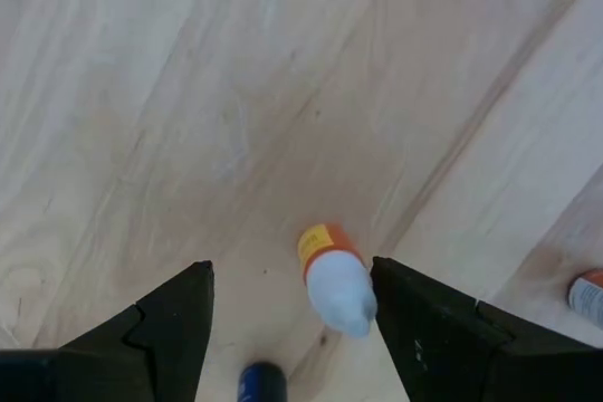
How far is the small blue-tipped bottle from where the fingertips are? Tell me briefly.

Right now, the small blue-tipped bottle is 4.8 cm from the gripper tips.

